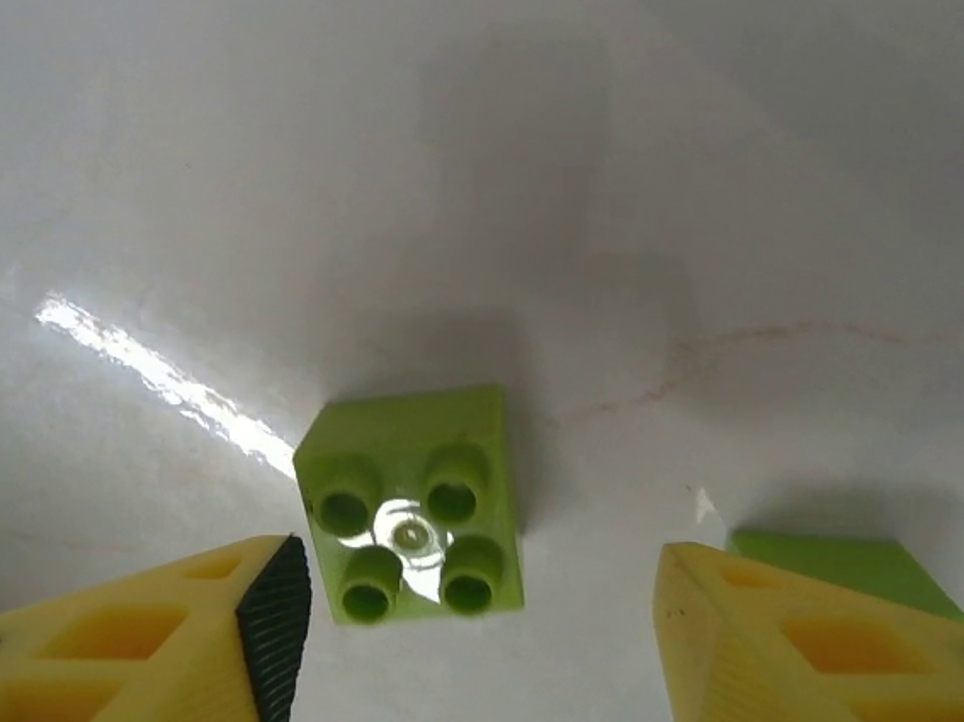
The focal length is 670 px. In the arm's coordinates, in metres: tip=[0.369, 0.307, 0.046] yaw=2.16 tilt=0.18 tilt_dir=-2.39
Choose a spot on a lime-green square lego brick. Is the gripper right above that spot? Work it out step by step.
Lime-green square lego brick: pixel (390, 432)
Where the gripper would land: (481, 537)
Offset right in the picture: about -0.016 m
Offset up in the picture: about 0.013 m
Picture right, in the arm's axes = (cos(yaw), sin(yaw)) = (cos(2.16), sin(2.16)) = (-0.556, 0.831)
Picture up, in the arm's axes = (-sin(yaw), cos(yaw)) = (-0.831, -0.556)
Move = offset right * picture right + offset up * picture up = -0.016 * (-0.556, 0.831) + 0.013 * (-0.831, -0.556) = (-0.002, -0.021) m
New position = tip + move = (0.369, 0.307) + (-0.002, -0.021) = (0.367, 0.286) m
Distance to move = sqrt((-0.002)^2 + (-0.021)^2) = 0.021 m
Lined up (within 0.02 m)? 0.021 >= 0.02, so no
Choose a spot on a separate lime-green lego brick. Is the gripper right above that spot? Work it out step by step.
Separate lime-green lego brick: pixel (403, 478)
Where the gripper would land: (481, 537)
Offset right in the picture: about -0.012 m
Offset up in the picture: about 0.008 m
Picture right, in the arm's axes = (cos(yaw), sin(yaw)) = (cos(2.16), sin(2.16)) = (-0.556, 0.831)
Picture up, in the arm's axes = (-sin(yaw), cos(yaw)) = (-0.831, -0.556)
Move = offset right * picture right + offset up * picture up = -0.012 * (-0.556, 0.831) + 0.008 * (-0.831, -0.556) = (0.000, -0.014) m
New position = tip + move = (0.369, 0.307) + (0.000, -0.014) = (0.369, 0.293) m
Distance to move = sqrt(0.000^2 + (-0.014)^2) = 0.014 m
Lined up (within 0.02 m)? 0.014 < 0.02, so yes
